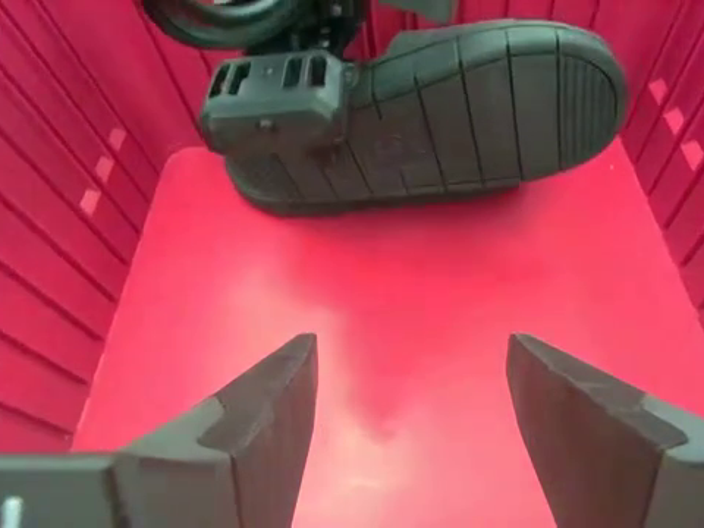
Q: Distance of the surface at (x=605, y=314) from the lens (mm)?
A: Around 289 mm.
Q: Not the pixel distance, the real one: how far is the black slide at (x=467, y=101) from the surface at (x=324, y=78) (mm)?
A: Around 98 mm.
Q: Need depth of the black slide at (x=467, y=101) from the camera. (in mm)
A: Around 247 mm.
Q: Compute the depth of the surface at (x=439, y=97) in camera coordinates. (in mm)
A: Around 248 mm.
Q: The surface at (x=264, y=288) or the surface at (x=324, y=78), farther from camera?
A: The surface at (x=264, y=288).
Q: What depth does the camera see the surface at (x=311, y=129) at (mm)?
A: Around 182 mm.
